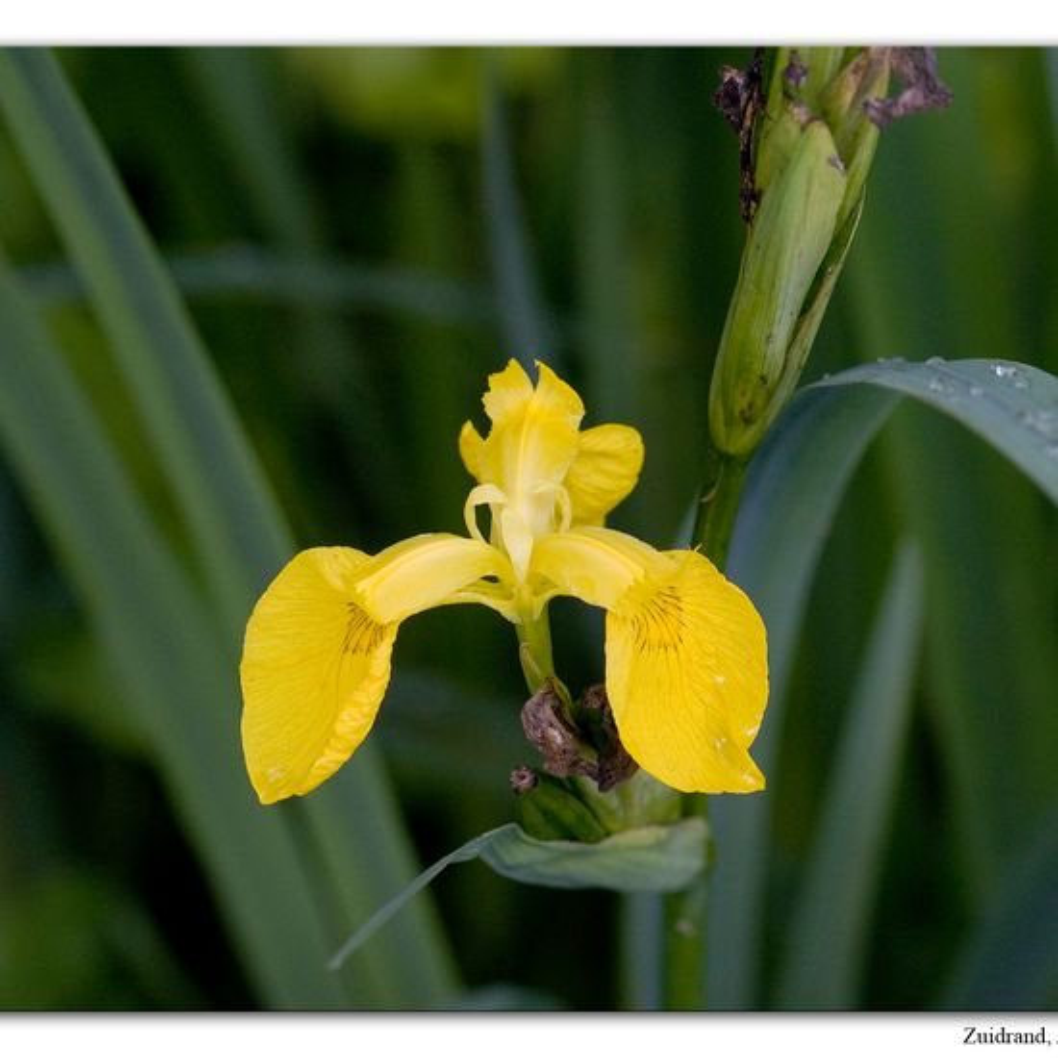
The direct distance between the yellow flower @ <514, 576> and the blade-shaped leaf @ <856, 808> works out to thirteen centimetres.
The estimate for the length of the green bud sheath @ <776, 279> is five centimetres.
